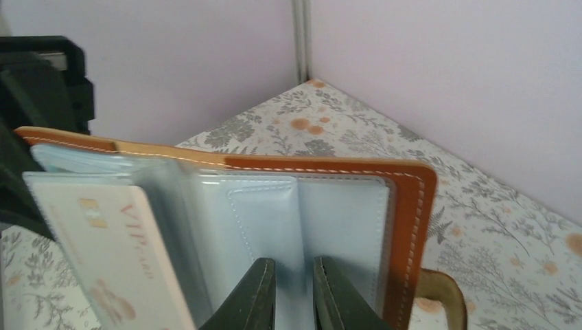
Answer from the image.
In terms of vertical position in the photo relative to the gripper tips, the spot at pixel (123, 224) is further up.
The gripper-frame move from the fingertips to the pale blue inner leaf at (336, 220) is 1.1 cm right, 2.2 cm up and 0.2 cm back.
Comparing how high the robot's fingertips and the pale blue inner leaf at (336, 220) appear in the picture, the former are lower.
